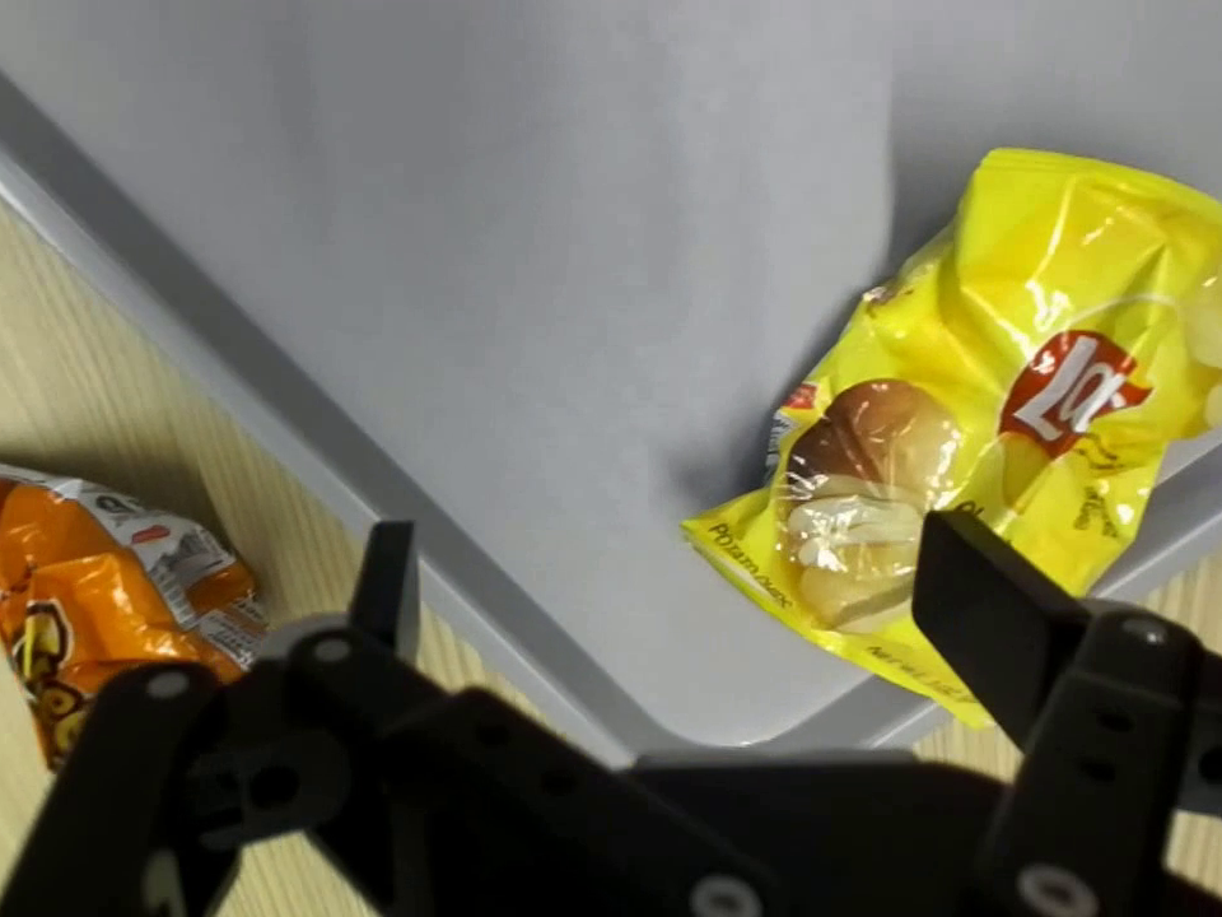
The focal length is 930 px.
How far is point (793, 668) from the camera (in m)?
0.320
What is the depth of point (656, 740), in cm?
32.5
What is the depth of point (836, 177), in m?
0.259
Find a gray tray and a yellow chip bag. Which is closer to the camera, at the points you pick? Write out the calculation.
Gray tray: pixel (544, 212), depth ≈ 26.1 cm
Yellow chip bag: pixel (1076, 335), depth ≈ 23.5 cm
Comparison: 23.5 < 26.1
Answer: yellow chip bag
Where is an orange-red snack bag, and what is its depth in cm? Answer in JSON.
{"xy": [113, 590], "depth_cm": 24.6}
